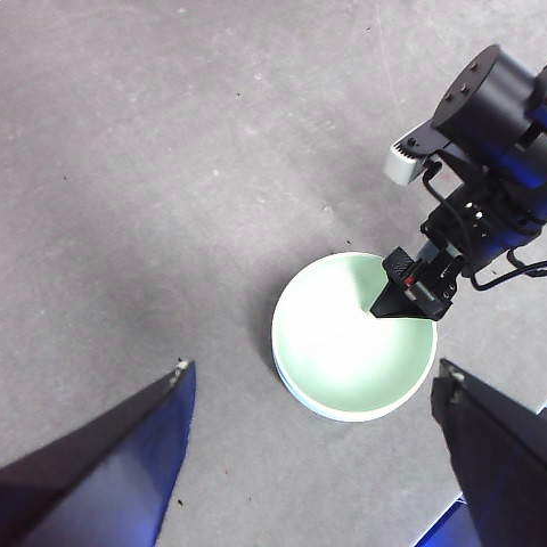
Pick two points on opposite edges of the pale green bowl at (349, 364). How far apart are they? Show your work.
Real size ~ 14.9 cm
Opposite edges: (295, 277), (401, 403)
Size in pixels = sqrt((401 - 295)**2 + (403 - 277)**2) = 165 px
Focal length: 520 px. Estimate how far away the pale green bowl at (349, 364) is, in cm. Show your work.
Distance from the camera = focal length * real size / size in pixels = 520 * 14.9 / 165 = 47.0 cm
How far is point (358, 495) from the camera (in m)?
0.455
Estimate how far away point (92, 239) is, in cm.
53.4
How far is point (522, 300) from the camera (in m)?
0.572
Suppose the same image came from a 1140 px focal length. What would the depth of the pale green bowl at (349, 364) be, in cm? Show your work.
Distance from the camera = focal length * real size / size in pixels = 1140 * 14.9 / 165 = 102.9 cm
